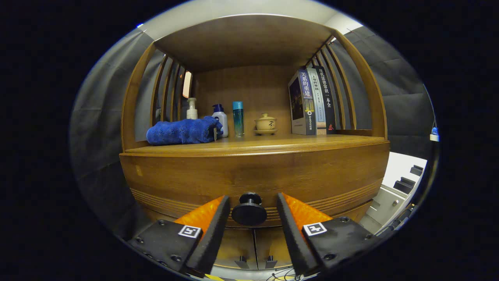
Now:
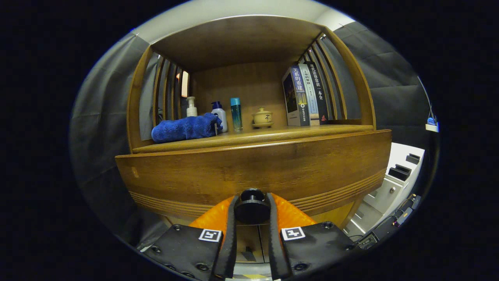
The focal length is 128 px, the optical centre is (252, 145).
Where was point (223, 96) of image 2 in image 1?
[226, 99]
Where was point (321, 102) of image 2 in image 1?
[329, 109]
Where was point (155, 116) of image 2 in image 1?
[153, 116]
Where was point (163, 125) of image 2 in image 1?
[159, 127]
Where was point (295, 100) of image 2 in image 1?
[301, 107]
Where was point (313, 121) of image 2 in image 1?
[319, 130]
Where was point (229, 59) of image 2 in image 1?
[234, 60]
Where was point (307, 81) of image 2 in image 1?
[315, 87]
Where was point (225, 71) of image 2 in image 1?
[230, 73]
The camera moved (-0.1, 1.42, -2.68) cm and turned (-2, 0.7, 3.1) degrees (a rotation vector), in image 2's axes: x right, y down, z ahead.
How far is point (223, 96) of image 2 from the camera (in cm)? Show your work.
In image 1: (226, 99)
Lens distortion: too large to triangulate
Depth ≈ 54.7 cm
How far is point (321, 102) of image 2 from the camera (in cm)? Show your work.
In image 1: (329, 109)
Lens distortion: too large to triangulate
Depth ≈ 35.7 cm
